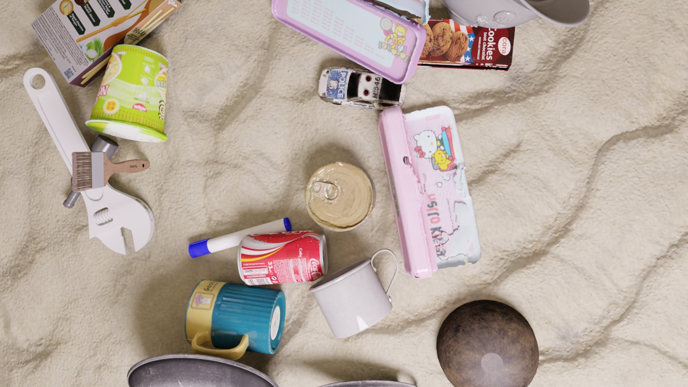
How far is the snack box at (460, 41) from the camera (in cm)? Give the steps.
Edge pixels: (425, 41), (512, 50)
Real size parallel to the image plane ~ 10.7 cm
Apparent size = sqrt((512 - 425)**2 + (50 - 41)**2) = 87 px
Focal length ~ 490 px
Depth = focal length * real size / apparent size = 490 * 10.7 / 87 = 60.3 cm
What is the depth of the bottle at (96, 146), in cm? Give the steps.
Edge pixels: (109, 138), (67, 208)
Real size parallel to the image plane ~ 11.5 cm
Apparent size = sqrt((109 - 67)**2 + (208 - 138)**2) = 82 px
Depth = focal length * real size / apparent size = 490 * 11.5 / 82 = 68.7 cm
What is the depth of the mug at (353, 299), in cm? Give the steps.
Edge pixels: (318, 305), (398, 265)
Real size parallel to the image plane ~ 10.9 cm
Apparent size = sqrt((398 - 318)**2 + (305 - 265)**2) = 89 px
Depth = focal length * real size / apparent size = 490 * 10.9 / 89 = 60.0 cm
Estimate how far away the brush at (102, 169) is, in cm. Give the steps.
Edge pixels: (71, 165), (149, 165)
Real size parallel to the image plane ~ 9.8 cm
Apparent size = 149 - 71 = 78 px
Depth = focal length * real size / apparent size = 490 * 9.8 / 78 = 61.6 cm
